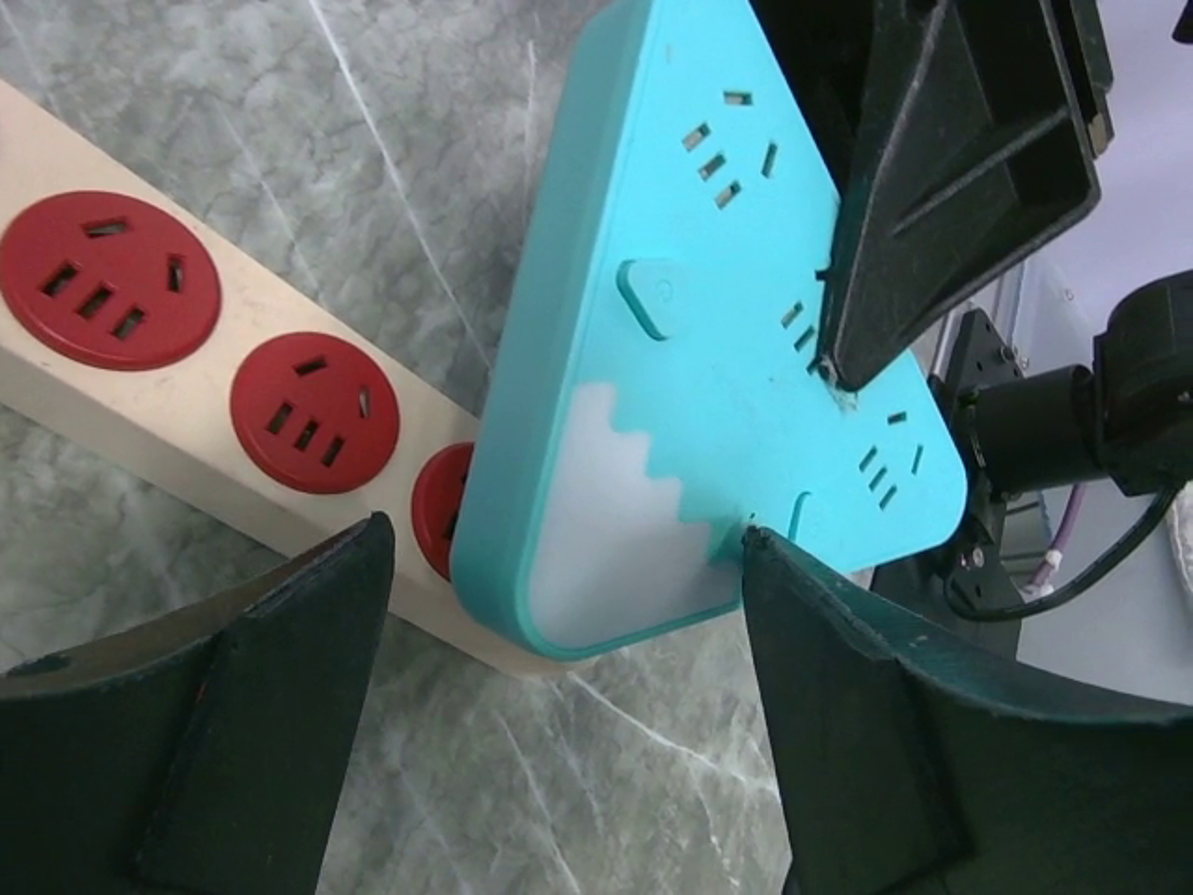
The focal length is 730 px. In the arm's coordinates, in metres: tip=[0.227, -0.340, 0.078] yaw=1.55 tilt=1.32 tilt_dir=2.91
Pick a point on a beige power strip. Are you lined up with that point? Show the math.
Beige power strip: at (159, 424)
Spot straight below the gripper: (564, 538)
Error right in the image ≈ -0.073 m
Error up in the image ≈ 0.016 m
Image right, in the arm's axes = (cos(yaw), sin(yaw)) = (cos(1.55), sin(1.55)) = (0.021, 1.000)
Image up, in the arm's axes = (-sin(yaw), cos(yaw)) = (-1.000, 0.021)
Move = error right × image right + error up × image up = -0.073 × (0.021, 1.000) + 0.016 × (-1.000, 0.021) = (-0.018, -0.073) m
Target = tip + move = (0.227, -0.340) + (-0.018, -0.073) = (0.209, -0.413) m
Distance to move = √((-0.018)² + (-0.073)²) = 0.075 m
Lined up (within 0.02 m)? 0.075 ≥ 0.02, so no
